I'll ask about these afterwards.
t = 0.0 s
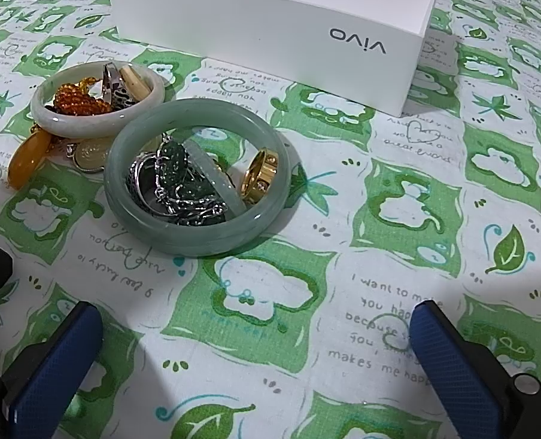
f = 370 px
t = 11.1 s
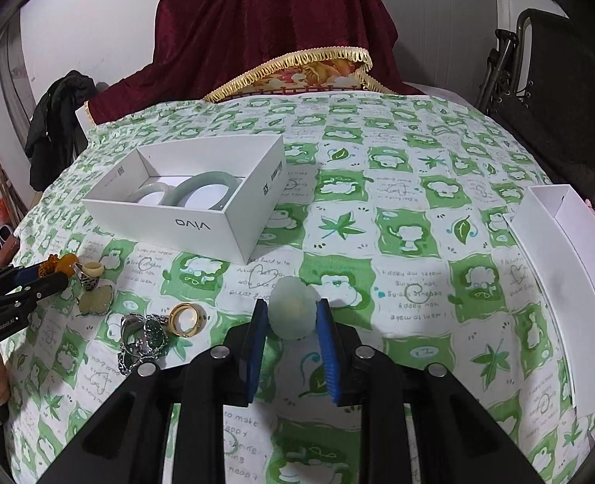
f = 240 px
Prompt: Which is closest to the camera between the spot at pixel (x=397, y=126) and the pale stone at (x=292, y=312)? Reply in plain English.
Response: Should be the pale stone at (x=292, y=312).

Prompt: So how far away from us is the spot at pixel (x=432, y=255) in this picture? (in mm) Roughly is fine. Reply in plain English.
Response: Approximately 139 mm.

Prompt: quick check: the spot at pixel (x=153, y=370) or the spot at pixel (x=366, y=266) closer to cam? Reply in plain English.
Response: The spot at pixel (x=153, y=370) is in front.

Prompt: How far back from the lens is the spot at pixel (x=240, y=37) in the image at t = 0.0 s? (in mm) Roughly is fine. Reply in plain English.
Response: The depth is 171 mm.

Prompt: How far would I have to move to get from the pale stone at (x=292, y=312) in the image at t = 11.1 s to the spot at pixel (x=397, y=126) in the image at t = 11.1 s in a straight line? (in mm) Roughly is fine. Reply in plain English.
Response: Close to 274 mm.

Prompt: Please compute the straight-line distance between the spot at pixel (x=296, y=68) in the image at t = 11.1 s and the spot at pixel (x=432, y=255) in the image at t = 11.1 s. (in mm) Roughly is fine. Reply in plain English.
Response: It's about 417 mm.

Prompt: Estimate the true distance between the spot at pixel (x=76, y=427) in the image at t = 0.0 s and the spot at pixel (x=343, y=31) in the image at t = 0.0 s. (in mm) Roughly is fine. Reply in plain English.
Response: About 181 mm, straight-line.

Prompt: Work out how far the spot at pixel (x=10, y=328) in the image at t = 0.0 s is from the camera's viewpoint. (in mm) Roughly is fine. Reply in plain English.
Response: 103 mm.

